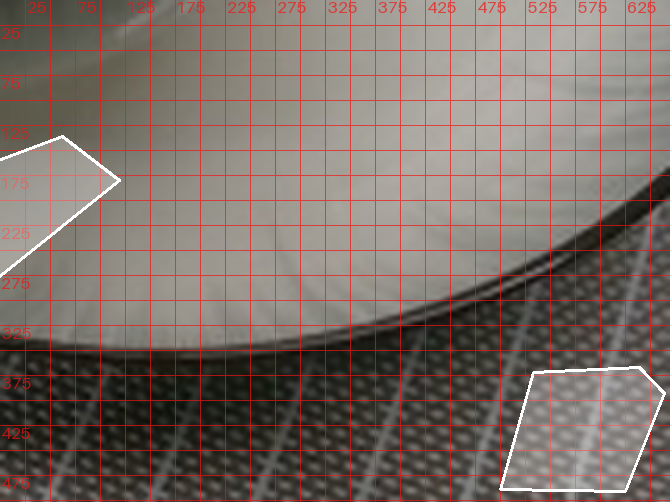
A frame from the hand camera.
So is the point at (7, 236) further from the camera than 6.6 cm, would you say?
Yes
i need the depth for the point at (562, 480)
Roughly 14.5 cm
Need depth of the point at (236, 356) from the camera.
Roughly 11.1 cm
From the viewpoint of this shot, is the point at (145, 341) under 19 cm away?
Yes
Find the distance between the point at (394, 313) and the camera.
Roughly 11.7 cm
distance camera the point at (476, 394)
Roughly 14.8 cm
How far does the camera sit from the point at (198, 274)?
Roughly 13.4 cm
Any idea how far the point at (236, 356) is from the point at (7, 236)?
Roughly 4.4 cm
